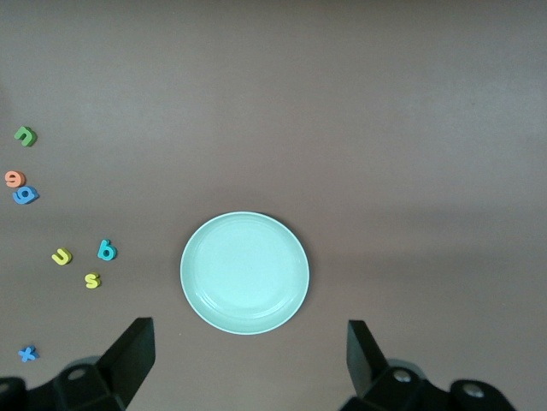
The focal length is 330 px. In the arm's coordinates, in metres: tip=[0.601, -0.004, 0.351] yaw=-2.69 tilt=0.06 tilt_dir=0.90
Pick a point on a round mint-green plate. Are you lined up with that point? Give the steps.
Round mint-green plate: at (244, 263)
Going straight down, the gripper lands at: (278, 213)
Error right in the image ≈ -0.055 m
Error up in the image ≈ -0.079 m
Image right, in the arm's axes = (cos(yaw), sin(yaw)) = (cos(-2.69), sin(-2.69)) = (-0.900, -0.436)
Image up, in the arm's axes = (-sin(yaw), cos(yaw)) = (0.436, -0.900)
Move = error right × image right + error up × image up = -0.055 × (-0.900, -0.436) + (-0.079) × (0.436, -0.900) = (0.015, 0.095) m
New position = tip + move = (0.601, -0.004) + (0.015, 0.095) = (0.616, 0.091) m
Length of the move = √(0.015² + 0.095²) = 0.096 m
Lined up (within 0.02 m)? 0.096 ≥ 0.02, so no
